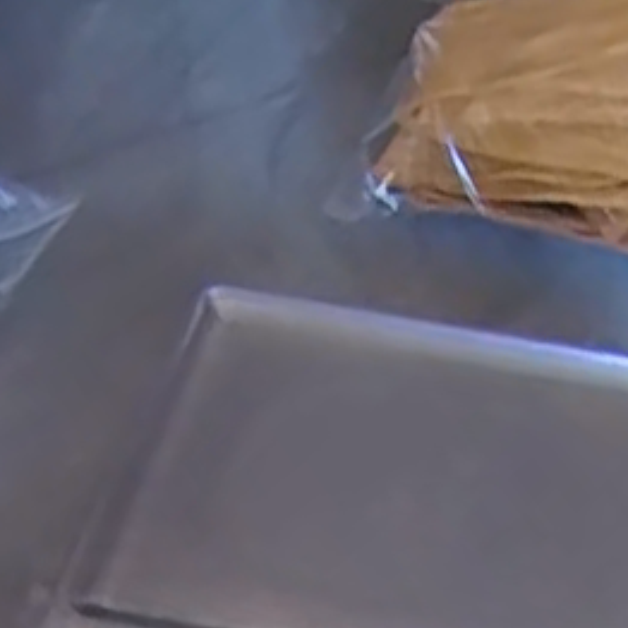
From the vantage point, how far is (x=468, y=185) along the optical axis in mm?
919

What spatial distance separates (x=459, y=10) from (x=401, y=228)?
0.16 m

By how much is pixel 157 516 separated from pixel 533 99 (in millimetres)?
365

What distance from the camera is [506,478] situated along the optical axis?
2.491 ft

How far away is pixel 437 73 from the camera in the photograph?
0.92 m

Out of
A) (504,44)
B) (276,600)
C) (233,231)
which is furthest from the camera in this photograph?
(233,231)

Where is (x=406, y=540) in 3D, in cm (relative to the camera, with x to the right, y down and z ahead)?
(5.1, 12.5, 75.0)

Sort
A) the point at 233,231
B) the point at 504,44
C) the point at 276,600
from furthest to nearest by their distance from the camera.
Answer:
the point at 233,231
the point at 504,44
the point at 276,600

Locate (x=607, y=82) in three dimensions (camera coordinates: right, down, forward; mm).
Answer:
(184, -145, 837)

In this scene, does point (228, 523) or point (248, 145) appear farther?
point (248, 145)

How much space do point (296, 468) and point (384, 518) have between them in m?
0.06

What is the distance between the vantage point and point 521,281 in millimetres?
943

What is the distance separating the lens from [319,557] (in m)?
0.74

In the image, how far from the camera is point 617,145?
0.86 metres

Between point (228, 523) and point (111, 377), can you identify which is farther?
point (111, 377)

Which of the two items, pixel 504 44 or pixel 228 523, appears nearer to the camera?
pixel 228 523

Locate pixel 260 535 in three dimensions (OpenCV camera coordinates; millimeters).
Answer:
(-29, 119, 735)

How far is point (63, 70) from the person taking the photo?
105.1cm

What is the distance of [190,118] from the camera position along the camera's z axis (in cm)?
103.2

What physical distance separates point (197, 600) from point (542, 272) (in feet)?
1.18

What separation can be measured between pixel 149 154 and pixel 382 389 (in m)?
0.34

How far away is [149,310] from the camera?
3.127 feet

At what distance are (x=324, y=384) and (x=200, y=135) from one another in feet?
1.07
